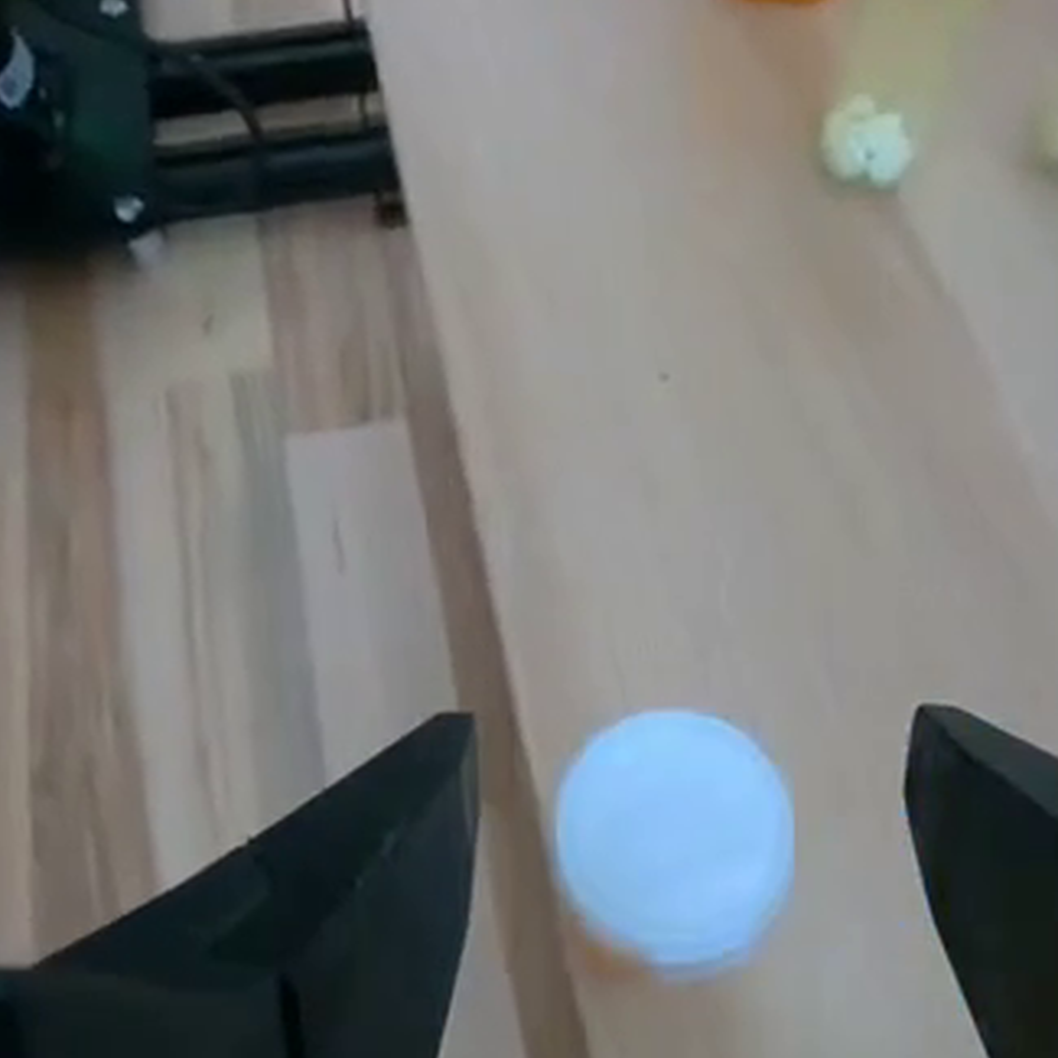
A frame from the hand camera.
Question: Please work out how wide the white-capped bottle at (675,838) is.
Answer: About 26 mm, judging by the image.

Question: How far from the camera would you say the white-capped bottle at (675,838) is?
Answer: 114 mm.

